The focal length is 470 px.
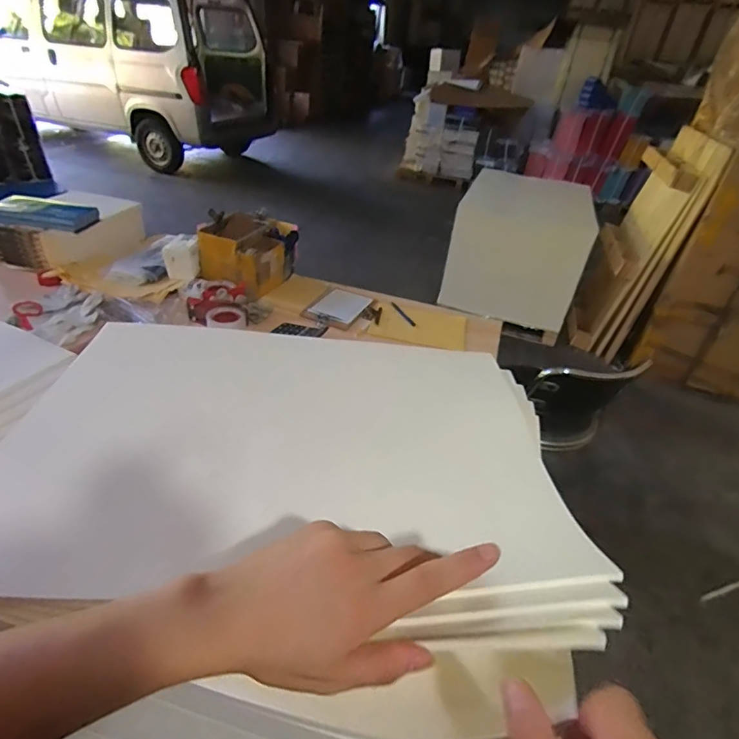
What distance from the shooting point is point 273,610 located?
27.6 cm

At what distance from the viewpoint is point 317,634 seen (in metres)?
0.273

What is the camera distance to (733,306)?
7.497ft

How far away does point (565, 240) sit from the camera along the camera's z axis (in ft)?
8.488

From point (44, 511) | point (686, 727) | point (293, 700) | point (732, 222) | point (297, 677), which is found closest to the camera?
point (297, 677)

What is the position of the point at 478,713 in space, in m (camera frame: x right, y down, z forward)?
(0.069, 0.217, 0.297)

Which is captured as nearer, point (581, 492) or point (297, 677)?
point (297, 677)

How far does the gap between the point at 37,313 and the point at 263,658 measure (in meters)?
1.192

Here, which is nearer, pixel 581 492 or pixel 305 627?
pixel 305 627

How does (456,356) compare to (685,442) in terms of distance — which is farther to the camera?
(685,442)

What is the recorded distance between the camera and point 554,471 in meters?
2.009

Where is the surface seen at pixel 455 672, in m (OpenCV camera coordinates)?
(0.057, 0.200, 0.311)

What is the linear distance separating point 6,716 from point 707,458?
2560 mm

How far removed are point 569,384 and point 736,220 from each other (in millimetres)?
1482

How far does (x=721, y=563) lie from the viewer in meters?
1.628

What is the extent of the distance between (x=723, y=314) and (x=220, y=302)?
7.882 feet

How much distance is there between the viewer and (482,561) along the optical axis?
29.1 centimetres

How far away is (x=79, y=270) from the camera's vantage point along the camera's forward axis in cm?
136.7

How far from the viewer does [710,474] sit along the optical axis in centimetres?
206.8

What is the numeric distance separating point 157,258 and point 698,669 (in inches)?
79.99

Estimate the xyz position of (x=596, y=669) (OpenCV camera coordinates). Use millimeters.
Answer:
(701, 928, 1457)

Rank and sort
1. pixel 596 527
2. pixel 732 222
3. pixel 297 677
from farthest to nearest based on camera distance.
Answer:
1. pixel 732 222
2. pixel 596 527
3. pixel 297 677

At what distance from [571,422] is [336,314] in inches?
28.48
